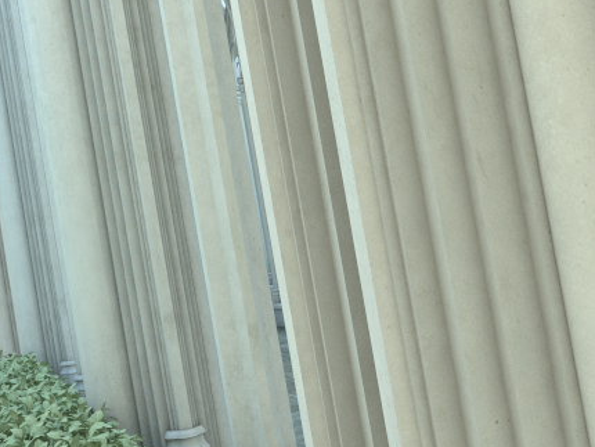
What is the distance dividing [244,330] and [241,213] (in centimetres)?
35

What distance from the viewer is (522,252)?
156 centimetres

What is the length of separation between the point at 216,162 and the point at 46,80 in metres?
1.78

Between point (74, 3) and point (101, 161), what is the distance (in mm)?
696

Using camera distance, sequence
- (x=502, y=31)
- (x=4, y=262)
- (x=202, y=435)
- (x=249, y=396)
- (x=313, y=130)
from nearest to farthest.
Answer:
(x=502, y=31)
(x=313, y=130)
(x=249, y=396)
(x=202, y=435)
(x=4, y=262)

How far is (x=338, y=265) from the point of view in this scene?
198 centimetres

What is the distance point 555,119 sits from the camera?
1.50 m

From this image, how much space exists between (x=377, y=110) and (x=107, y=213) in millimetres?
3727

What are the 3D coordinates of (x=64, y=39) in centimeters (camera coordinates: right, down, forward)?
(-101, -80, 523)

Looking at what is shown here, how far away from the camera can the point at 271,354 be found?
3.81 metres

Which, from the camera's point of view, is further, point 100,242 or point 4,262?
point 4,262

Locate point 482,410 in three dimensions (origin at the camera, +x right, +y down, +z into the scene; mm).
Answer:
(228, 232, 1566)

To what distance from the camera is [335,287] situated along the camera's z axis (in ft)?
6.55

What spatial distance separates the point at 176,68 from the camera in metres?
3.78

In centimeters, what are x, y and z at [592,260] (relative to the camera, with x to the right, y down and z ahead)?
(35, 4, 149)

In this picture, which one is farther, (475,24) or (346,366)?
(346,366)

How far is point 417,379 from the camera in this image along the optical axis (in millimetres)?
1604

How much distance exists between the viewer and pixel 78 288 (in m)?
5.25

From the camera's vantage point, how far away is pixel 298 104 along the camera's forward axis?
199 cm

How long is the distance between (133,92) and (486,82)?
3680 millimetres

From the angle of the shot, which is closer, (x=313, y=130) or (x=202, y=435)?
(x=313, y=130)

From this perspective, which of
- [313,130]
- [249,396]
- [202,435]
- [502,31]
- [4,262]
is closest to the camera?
[502,31]

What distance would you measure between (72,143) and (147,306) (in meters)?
0.78
